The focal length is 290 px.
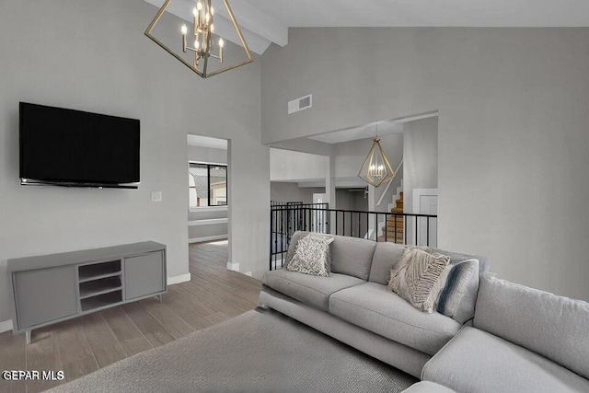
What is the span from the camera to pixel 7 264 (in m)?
2.72

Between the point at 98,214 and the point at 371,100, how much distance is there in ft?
11.8

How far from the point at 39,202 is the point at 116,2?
8.35 ft

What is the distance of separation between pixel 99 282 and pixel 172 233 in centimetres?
107

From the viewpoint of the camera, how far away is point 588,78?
2332 millimetres

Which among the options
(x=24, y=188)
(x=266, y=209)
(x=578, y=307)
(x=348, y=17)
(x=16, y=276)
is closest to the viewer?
(x=578, y=307)

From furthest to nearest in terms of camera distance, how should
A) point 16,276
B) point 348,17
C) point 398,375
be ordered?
point 348,17 → point 16,276 → point 398,375

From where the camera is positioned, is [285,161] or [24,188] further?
[285,161]

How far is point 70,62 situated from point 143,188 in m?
1.58

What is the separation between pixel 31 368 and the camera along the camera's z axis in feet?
7.13

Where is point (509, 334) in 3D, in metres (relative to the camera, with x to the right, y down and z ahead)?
(1.26, 0.81, 1.68)

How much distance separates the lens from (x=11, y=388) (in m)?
1.96

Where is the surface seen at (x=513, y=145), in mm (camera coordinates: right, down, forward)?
(2027, -470, 2662)

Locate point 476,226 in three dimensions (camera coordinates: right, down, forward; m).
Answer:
(1.82, 0.30, 2.88)

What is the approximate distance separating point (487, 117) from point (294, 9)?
2.73 metres

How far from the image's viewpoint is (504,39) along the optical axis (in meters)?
2.69

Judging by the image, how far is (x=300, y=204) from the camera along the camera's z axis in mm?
6199

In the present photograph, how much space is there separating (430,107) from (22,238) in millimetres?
4482

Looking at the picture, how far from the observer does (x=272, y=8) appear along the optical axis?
389 centimetres

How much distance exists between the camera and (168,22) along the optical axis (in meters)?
3.92

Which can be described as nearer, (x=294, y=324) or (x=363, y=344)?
(x=363, y=344)

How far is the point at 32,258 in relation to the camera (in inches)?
115

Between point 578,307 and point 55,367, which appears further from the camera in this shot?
point 55,367
